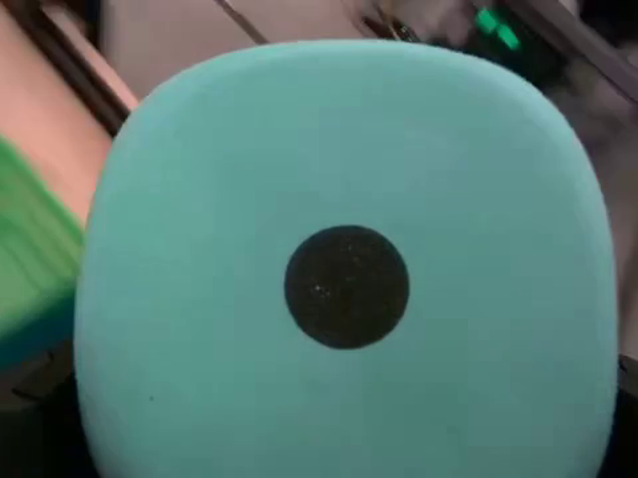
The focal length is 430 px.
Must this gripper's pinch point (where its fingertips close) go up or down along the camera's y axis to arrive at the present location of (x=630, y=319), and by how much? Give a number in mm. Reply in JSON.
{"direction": "down", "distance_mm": 352}

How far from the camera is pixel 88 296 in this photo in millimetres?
59

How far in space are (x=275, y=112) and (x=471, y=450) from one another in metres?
0.052

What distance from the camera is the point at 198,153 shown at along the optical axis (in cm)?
5.9

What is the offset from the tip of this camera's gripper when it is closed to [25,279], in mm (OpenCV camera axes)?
(-182, 6, 142)

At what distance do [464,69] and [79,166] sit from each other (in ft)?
1.050

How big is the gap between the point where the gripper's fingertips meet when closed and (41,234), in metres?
0.225

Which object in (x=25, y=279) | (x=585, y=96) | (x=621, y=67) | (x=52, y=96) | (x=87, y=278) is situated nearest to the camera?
(x=87, y=278)

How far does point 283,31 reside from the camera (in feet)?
7.019

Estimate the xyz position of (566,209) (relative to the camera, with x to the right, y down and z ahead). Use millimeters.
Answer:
(33, -4, 62)

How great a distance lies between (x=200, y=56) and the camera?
5.771ft

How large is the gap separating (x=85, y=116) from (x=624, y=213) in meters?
3.006

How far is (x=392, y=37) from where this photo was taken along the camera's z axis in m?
2.567

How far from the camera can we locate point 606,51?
2.367 metres

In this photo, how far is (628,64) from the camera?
239.2cm

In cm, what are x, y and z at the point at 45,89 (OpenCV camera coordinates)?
(-22.0, -12.0, 32.7)

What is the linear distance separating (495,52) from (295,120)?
106.94 inches

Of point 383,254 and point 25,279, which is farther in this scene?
point 25,279

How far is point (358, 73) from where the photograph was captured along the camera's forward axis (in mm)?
61

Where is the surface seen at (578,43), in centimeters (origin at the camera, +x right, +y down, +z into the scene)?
(131.3, -99.7, 232.2)

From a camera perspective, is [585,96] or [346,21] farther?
[585,96]

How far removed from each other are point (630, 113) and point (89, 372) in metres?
3.556

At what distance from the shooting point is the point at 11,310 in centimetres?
23.9

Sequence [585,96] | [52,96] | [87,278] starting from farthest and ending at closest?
[585,96], [52,96], [87,278]

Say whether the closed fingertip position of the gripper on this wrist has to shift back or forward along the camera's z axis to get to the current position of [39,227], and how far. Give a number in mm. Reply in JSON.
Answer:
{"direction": "forward", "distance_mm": 141}

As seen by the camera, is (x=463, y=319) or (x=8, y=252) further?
(x=8, y=252)

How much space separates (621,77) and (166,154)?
294.8 centimetres
